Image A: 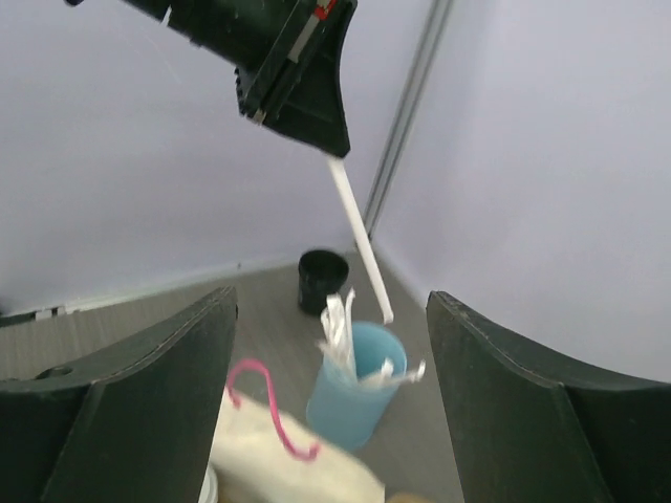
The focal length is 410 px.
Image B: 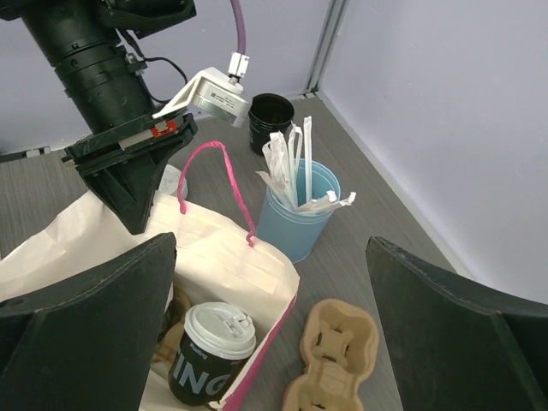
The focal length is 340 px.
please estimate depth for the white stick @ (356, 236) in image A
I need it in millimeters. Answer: about 381 mm
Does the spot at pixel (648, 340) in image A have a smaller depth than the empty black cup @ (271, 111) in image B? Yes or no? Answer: yes
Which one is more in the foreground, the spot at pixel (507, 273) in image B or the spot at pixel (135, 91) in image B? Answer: the spot at pixel (135, 91) in image B
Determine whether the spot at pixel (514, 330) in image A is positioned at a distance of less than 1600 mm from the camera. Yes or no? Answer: yes
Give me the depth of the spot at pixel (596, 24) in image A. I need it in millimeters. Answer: about 521 mm
